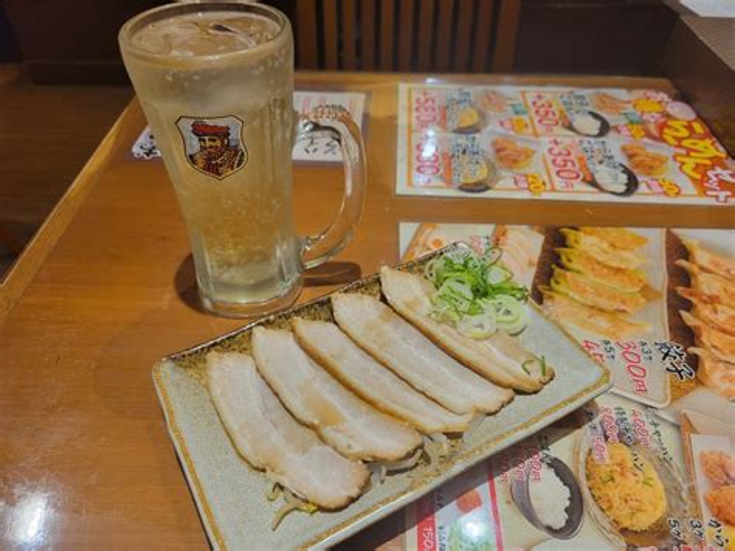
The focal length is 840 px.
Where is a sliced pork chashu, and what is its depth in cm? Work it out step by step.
Pixel: (374, 379)
Edges: (292, 323), (453, 432)
Size in pixels = √((453 − 292)² + (432 − 323)²) = 194 px
Physical size ≈ 9.5 cm
Depth = focal length × physical size / size in pixels = 840 × 9.5 / 194 = 41.1 cm
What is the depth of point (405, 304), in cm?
44.5
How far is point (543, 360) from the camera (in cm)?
41.0
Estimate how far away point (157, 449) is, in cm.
39.8
